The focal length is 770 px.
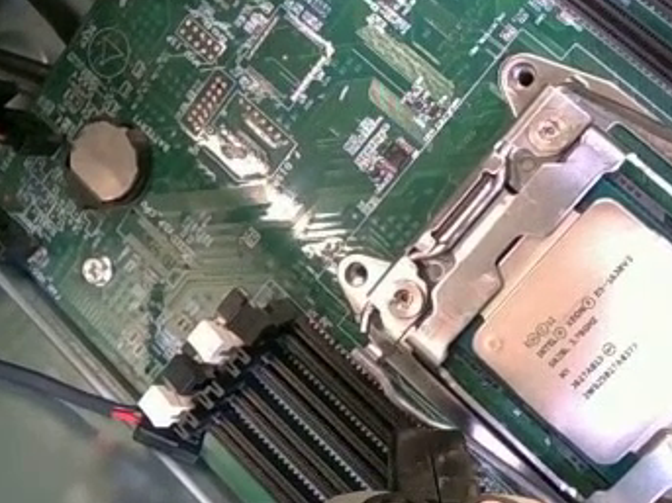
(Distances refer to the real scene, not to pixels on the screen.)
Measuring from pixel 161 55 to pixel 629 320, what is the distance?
123 millimetres

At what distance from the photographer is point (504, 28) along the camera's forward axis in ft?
0.521

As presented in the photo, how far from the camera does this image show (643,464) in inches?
5.82

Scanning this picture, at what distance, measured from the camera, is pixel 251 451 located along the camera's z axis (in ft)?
0.600

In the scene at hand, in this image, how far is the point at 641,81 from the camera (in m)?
0.149

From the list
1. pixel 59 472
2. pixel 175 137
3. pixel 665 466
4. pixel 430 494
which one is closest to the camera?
pixel 430 494

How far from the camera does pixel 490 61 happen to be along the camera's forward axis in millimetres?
160

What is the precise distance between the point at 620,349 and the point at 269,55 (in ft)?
0.329

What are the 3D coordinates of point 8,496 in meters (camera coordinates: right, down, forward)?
(-0.064, 0.048, 0.154)

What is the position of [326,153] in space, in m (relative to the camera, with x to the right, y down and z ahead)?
(-0.002, -0.022, 0.175)

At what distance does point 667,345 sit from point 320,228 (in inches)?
3.06

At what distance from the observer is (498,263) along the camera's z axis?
6.15 inches

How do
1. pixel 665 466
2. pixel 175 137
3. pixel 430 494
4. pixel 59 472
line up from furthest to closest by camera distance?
pixel 175 137 > pixel 59 472 > pixel 665 466 > pixel 430 494

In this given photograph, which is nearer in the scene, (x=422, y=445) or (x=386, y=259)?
(x=422, y=445)

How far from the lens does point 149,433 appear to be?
180 mm

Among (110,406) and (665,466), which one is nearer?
(665,466)

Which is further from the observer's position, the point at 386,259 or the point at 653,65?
the point at 386,259

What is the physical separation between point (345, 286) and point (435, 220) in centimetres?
2.7

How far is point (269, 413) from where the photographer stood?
180 millimetres

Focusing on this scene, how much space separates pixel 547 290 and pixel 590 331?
11 millimetres

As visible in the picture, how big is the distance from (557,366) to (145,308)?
0.333ft

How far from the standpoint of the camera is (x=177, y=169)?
0.620 ft

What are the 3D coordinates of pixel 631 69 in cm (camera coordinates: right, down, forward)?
(5.8, -3.6, 14.9)
